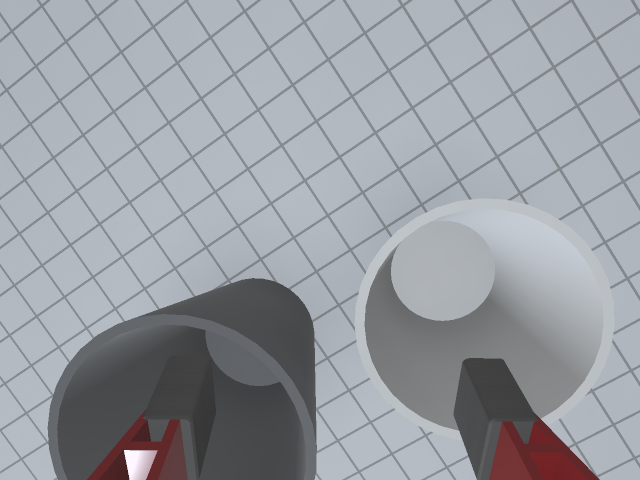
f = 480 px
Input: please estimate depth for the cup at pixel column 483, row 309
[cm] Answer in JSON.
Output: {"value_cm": 21.1}
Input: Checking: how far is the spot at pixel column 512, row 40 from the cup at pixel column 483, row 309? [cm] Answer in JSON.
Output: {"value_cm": 11.6}
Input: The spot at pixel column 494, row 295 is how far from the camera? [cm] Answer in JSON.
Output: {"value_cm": 20.9}
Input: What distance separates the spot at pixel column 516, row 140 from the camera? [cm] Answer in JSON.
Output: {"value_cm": 20.8}
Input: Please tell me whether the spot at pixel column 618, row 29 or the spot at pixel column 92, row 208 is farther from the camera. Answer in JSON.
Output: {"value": "spot at pixel column 92, row 208"}
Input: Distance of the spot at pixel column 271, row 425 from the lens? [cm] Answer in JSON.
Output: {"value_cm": 19.8}
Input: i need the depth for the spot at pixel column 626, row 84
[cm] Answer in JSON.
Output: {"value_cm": 20.0}
